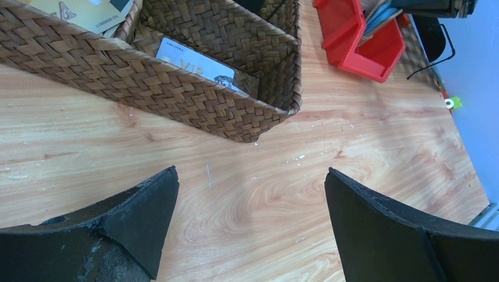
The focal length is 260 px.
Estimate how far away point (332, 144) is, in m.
0.370
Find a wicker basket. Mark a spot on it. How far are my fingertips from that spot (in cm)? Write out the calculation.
Where the fingertips would meet: pixel (251, 173), depth ≈ 14.9 cm
Wicker basket: pixel (109, 67), depth ≈ 17.9 cm
Ahead = object depth − fingertip depth = 17.9 − 14.9 = 3.0 cm
Right of the fingertips ≈ -10.1 cm
Down from the fingertips ≈ -7.2 cm
Total distance = √(ahead² + right² + down²) = √(3.0² + (-10.1)² + (-7.2)²) = 12.8 cm
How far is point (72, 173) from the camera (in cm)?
19.4
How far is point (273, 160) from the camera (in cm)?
30.3
